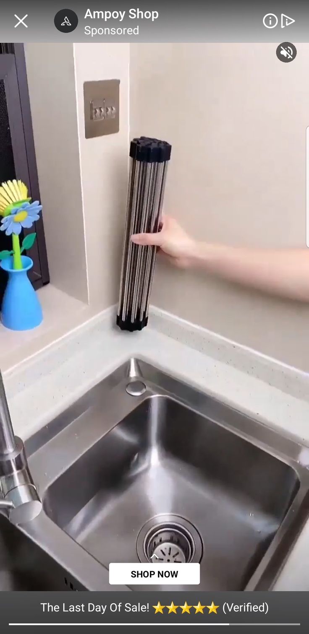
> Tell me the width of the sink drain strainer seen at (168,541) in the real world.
109 mm
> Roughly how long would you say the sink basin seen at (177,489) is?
It's 406 mm long.
